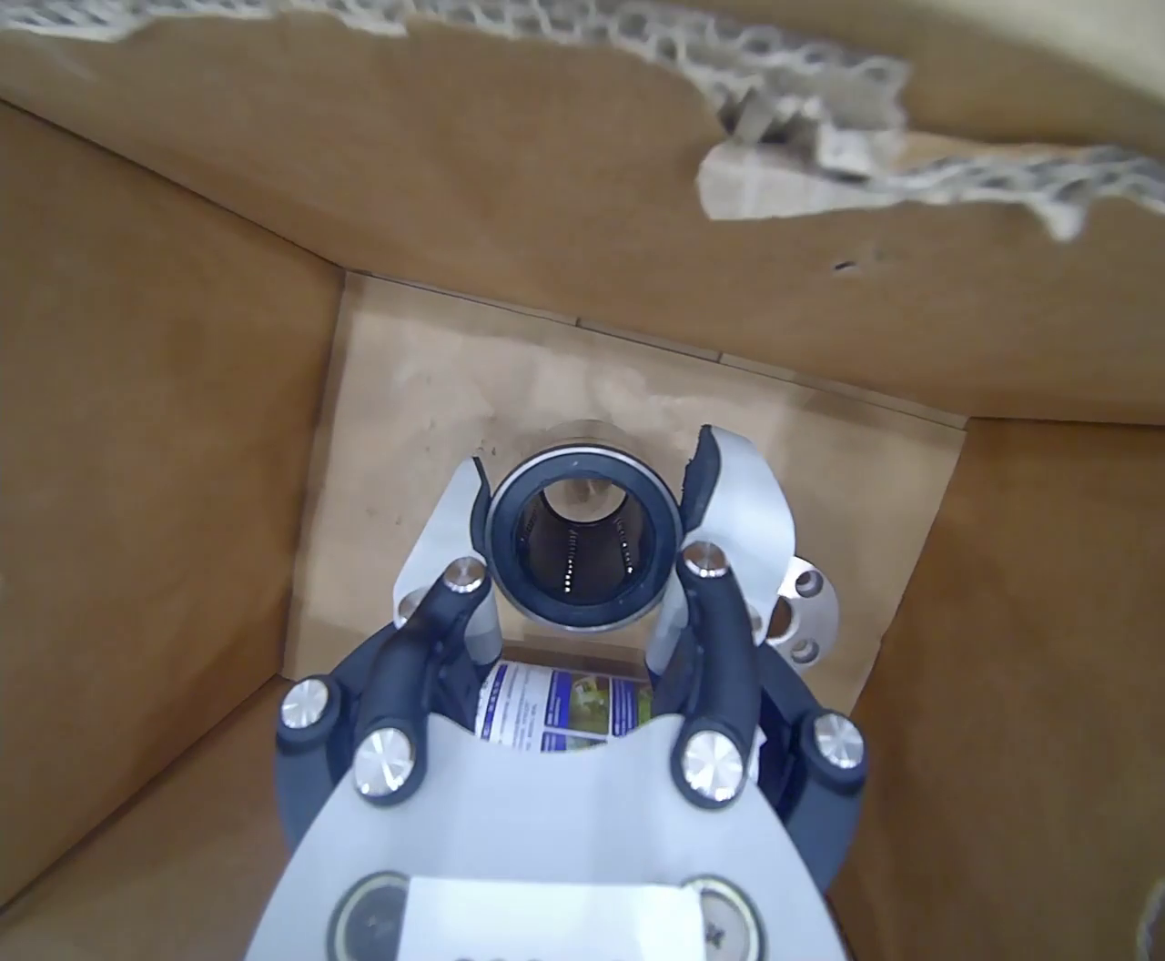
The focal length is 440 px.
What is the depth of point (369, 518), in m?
0.21
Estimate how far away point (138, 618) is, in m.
0.14
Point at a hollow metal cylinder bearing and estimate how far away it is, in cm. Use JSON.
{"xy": [580, 505], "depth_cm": 19.9}
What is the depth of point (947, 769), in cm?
14.7
